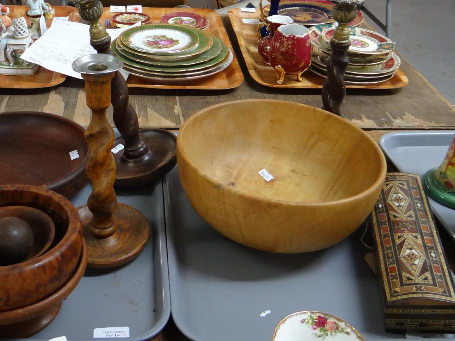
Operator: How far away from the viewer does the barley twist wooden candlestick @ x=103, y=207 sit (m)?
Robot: Approximately 0.826 meters.
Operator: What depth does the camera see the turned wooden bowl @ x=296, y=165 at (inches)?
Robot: 39.2 inches from the camera.
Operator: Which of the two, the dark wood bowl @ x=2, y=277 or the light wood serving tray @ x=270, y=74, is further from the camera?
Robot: The light wood serving tray is further.
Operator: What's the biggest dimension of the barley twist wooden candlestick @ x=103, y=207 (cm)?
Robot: Around 29.0 centimeters long.
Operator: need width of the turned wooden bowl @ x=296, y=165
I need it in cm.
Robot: Looks like 32.0 centimeters.
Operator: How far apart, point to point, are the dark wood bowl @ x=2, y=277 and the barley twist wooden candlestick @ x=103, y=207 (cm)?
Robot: It's about 18.9 centimeters.
